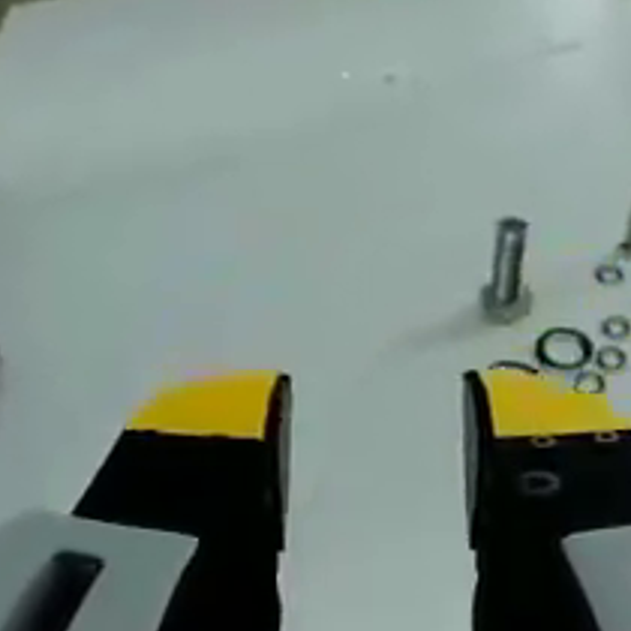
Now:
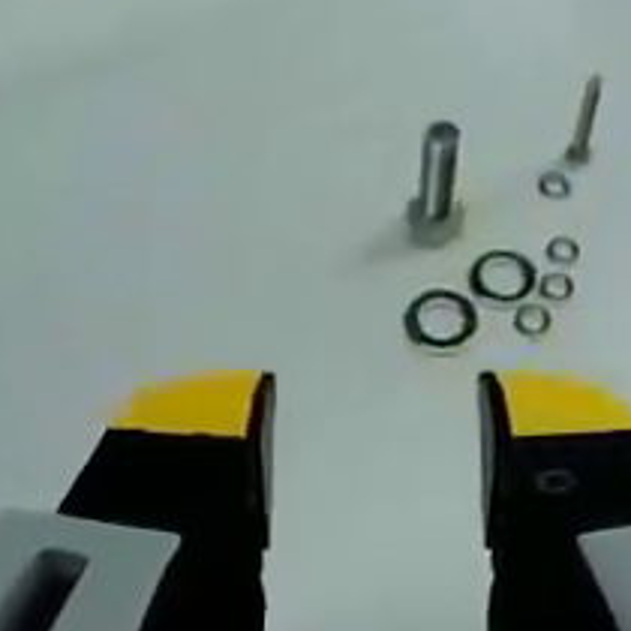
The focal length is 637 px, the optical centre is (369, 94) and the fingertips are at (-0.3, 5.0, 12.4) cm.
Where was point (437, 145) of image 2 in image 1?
[507, 236]
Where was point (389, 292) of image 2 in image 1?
[462, 363]
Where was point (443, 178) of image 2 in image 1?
[512, 266]
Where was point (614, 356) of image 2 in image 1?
out of view
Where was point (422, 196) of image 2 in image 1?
[493, 282]
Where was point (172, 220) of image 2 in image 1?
[267, 300]
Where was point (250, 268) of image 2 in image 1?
[338, 342]
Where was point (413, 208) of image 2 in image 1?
[485, 293]
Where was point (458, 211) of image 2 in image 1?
[525, 295]
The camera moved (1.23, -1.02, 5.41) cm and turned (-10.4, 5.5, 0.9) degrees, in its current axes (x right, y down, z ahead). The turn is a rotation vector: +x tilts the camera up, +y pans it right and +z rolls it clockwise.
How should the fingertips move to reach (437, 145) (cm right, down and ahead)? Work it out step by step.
In image 1: (507, 236)
Lens distortion: too large to triangulate
Estimated depth: about 29.9 cm
Right of the camera = (x - centre x) * depth / focal length = (437 - 369) * 29.9 / 637 = 3.2 cm
Down from the camera = (y - centre y) * depth / focal length = (145 - 94) * 29.9 / 637 = 2.4 cm
Offset = (right, down, depth) - fingertips = (3.2, 2.4, 29.9) - (-0.3, 5.0, 12.4) = (3.5, -2.6, 17.5) cm
If I closed now, would that point be between the fingertips? no
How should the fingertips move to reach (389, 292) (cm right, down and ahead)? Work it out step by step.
In image 1: (462, 363)
Lens distortion: too large to triangulate
Estimated depth: about 30.8 cm
Right of the camera: about 1.0 cm
Down from the camera: about 9.9 cm
Offset = (right, down, depth) - fingertips = (1.0, 9.9, 30.8) - (-0.3, 5.0, 12.4) = (1.3, 4.9, 18.4) cm
If I closed now, would that point be between the fingertips? no
